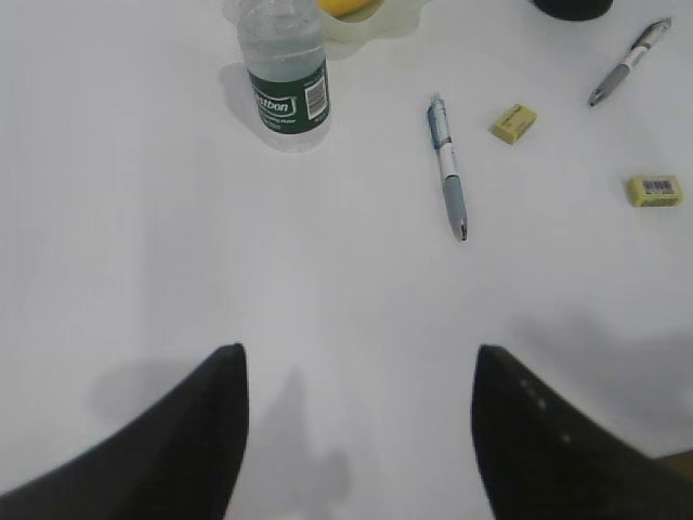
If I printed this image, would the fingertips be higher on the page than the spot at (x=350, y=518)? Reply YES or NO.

YES

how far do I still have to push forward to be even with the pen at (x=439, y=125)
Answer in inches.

13.3 in

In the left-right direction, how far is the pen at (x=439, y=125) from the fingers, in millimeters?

right: 71 mm

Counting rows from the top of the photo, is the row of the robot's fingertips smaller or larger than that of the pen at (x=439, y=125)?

larger

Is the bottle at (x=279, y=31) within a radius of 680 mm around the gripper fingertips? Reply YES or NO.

YES

